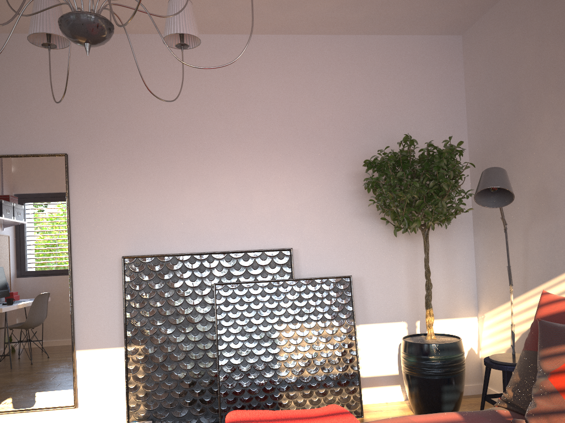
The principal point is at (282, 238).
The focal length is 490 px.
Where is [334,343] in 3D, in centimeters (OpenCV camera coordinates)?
(38, 77, 356)

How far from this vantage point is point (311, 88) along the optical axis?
151 inches

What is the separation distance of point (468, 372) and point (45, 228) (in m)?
3.42

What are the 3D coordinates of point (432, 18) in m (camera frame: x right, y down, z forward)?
(1.13, -1.65, 3.67)

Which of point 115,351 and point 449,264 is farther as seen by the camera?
point 449,264

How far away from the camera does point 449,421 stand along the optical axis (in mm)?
1849

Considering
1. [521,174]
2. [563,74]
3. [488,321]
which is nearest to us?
[563,74]

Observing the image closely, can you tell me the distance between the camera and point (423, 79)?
3939mm

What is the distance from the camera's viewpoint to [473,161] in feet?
12.8

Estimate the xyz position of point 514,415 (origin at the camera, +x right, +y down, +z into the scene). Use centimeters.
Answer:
(93, 71, 196)

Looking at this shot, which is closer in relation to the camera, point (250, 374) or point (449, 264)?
point (250, 374)

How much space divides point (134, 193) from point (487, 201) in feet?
7.99

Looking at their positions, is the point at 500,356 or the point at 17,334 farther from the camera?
the point at 17,334

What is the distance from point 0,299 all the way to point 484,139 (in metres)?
3.76

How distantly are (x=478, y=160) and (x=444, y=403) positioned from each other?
1858 millimetres

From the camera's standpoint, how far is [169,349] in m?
3.52

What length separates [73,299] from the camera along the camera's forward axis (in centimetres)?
357

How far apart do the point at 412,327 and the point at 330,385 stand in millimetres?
841

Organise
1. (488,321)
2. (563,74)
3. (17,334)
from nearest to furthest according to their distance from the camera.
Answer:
(563,74), (17,334), (488,321)

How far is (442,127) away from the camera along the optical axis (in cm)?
395

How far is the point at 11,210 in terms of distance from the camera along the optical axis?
3.53 m

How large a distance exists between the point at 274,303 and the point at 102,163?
1.64 m

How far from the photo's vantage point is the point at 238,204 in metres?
3.74
